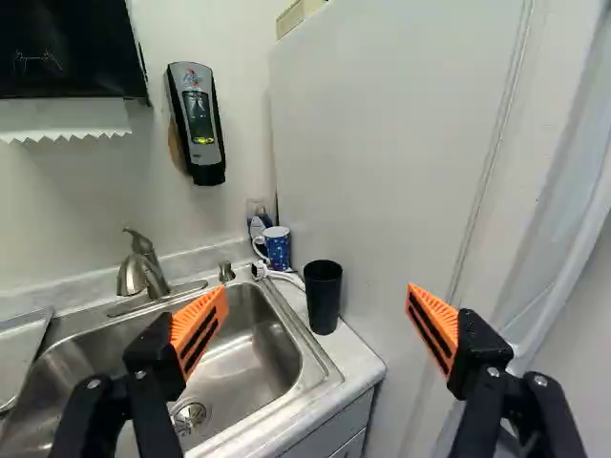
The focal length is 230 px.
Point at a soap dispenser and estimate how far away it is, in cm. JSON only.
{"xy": [198, 124], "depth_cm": 57.5}
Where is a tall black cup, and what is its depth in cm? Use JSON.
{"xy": [324, 296], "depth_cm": 48.8}
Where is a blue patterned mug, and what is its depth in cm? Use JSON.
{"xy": [277, 248], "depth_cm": 74.3}
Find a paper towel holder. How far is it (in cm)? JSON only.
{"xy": [68, 47], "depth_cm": 33.9}
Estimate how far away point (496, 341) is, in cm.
11.1
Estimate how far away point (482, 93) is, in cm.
23.8
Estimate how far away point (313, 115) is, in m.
0.51
